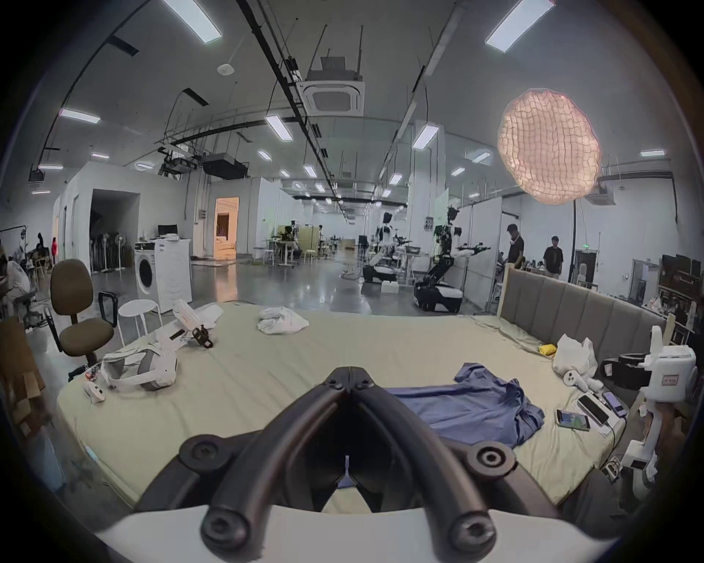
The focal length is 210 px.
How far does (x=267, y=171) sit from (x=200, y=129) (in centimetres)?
322.6

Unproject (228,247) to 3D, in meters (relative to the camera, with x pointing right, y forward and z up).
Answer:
(-4.540, 6.675, 1.287)

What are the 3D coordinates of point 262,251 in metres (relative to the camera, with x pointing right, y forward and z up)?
(-2.989, 6.473, 1.026)

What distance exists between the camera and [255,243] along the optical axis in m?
6.70

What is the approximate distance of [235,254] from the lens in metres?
6.70

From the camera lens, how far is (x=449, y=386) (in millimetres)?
544

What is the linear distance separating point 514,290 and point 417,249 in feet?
10.78

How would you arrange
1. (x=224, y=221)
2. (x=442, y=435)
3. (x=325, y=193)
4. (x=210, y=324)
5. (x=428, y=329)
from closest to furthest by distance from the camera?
(x=442, y=435) < (x=210, y=324) < (x=428, y=329) < (x=224, y=221) < (x=325, y=193)

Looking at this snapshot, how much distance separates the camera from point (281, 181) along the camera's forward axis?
723.0cm

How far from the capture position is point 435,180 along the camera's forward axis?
5.71 m

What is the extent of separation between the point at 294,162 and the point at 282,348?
801.3 centimetres

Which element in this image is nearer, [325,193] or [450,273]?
[450,273]

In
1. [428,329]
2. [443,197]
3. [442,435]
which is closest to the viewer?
[442,435]

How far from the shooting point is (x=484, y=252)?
2.85 meters

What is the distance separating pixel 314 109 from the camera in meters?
2.80

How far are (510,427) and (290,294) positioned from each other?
3.28 meters

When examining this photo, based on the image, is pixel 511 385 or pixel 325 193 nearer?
pixel 511 385

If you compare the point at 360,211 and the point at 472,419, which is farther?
the point at 360,211

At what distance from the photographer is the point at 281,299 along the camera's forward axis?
2.98m

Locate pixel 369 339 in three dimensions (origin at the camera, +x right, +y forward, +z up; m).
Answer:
(0.076, 0.887, -0.249)

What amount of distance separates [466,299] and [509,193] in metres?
6.73

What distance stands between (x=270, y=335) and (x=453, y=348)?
796 millimetres

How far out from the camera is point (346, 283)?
171.43 inches
